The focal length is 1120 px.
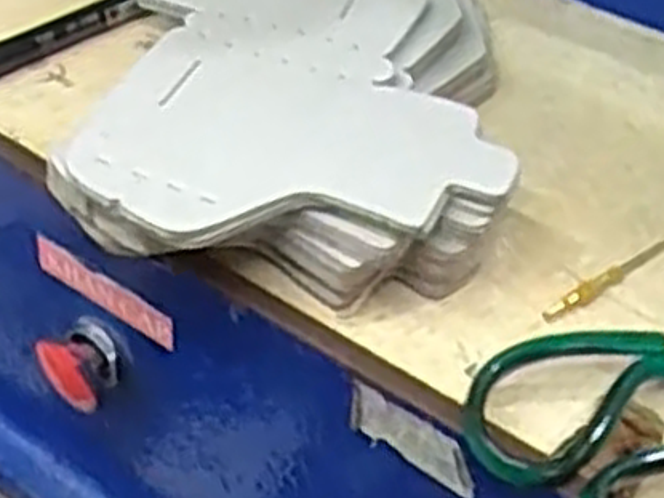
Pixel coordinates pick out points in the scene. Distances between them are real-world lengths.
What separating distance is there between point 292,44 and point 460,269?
0.429 feet

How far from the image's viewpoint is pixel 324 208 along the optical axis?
1.389 ft

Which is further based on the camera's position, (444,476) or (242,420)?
(242,420)

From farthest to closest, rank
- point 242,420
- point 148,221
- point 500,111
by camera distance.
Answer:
point 500,111 → point 242,420 → point 148,221

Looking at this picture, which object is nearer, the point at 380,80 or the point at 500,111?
the point at 380,80

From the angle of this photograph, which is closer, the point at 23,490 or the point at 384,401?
the point at 384,401

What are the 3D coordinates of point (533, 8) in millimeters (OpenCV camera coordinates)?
(116, -139, 652)

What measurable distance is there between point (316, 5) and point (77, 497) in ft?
0.918

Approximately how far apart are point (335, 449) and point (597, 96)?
0.254 m

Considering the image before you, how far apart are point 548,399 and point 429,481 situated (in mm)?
55

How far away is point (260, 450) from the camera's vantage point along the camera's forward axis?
478 millimetres

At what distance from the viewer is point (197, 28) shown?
0.503 metres

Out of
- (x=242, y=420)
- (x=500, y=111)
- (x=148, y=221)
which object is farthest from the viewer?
(x=500, y=111)

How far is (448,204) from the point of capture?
435 millimetres

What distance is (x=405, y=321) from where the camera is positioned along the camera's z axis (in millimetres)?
444

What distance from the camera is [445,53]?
549 millimetres

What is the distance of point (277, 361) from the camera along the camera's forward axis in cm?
43.3

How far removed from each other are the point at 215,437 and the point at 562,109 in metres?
0.241

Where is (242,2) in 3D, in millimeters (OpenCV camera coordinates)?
(-42, -114, 515)

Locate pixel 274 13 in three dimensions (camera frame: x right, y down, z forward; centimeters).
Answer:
(-2.7, -10.9, 51.6)

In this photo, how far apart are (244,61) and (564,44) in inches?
8.54

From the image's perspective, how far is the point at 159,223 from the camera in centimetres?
38.9

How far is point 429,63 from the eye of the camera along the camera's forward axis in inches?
21.21
